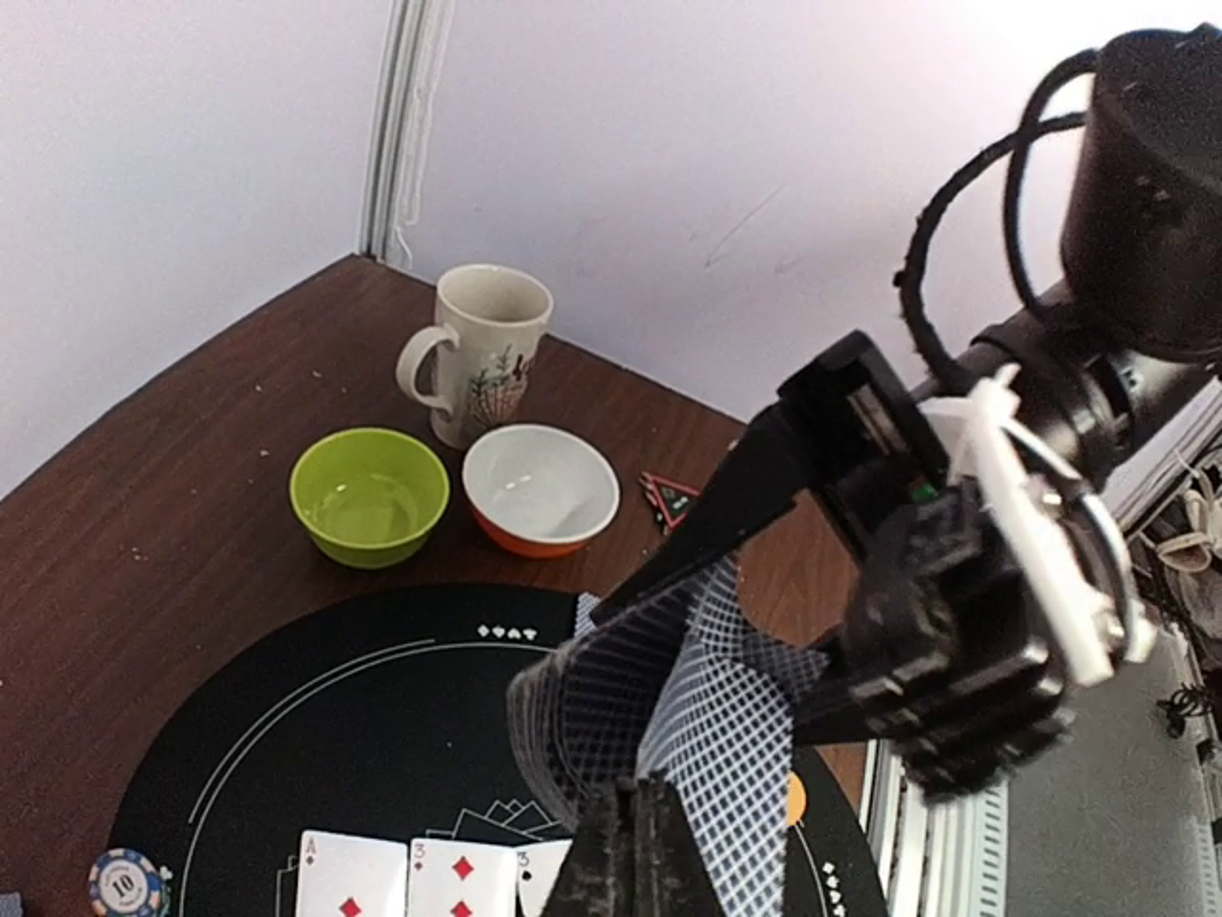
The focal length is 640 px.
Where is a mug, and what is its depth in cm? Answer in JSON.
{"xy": [506, 329], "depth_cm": 45.4}
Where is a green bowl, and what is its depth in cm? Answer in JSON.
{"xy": [367, 488], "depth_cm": 46.1}
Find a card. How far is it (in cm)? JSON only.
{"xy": [350, 877], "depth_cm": 28.2}
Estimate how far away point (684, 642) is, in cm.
14.5
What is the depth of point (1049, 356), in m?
0.14
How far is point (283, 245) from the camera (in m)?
0.60
